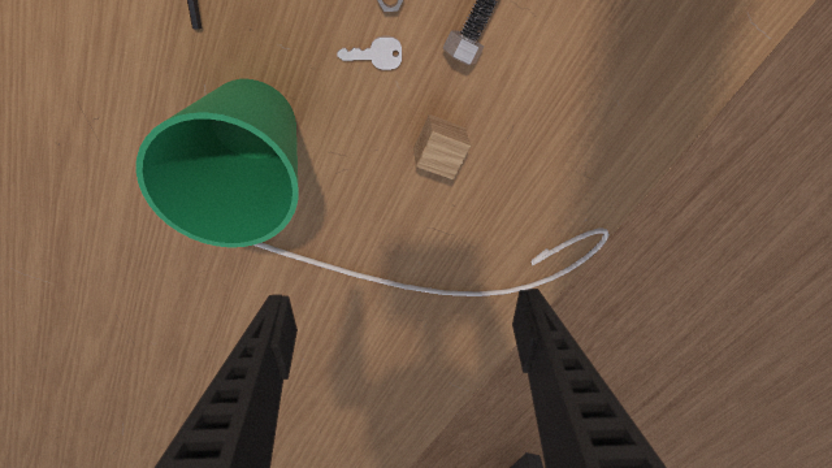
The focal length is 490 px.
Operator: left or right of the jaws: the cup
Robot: Left!
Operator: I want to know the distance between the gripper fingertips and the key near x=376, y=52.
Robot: Looks like 18.5 centimeters.
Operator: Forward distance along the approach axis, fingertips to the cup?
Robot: About 15.9 centimeters along the axis.
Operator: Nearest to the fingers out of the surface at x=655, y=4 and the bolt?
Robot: The bolt is the nearer one.
